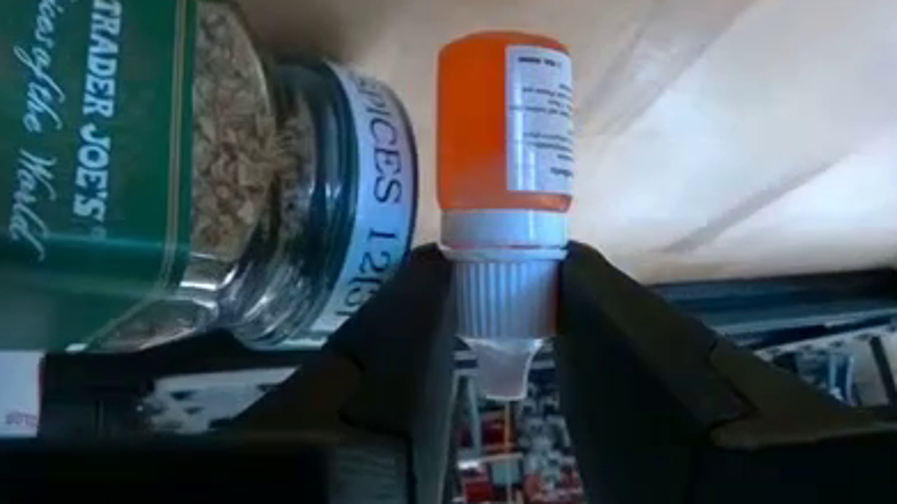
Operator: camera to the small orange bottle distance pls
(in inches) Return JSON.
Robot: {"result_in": 3.8}
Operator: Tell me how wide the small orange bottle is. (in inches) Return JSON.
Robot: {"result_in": 0.6}
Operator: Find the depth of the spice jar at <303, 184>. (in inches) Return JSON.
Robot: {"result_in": 3.8}
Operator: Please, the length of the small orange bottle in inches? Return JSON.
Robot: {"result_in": 1.9}
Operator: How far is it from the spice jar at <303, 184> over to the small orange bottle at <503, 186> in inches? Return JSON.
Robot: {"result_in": 1.0}
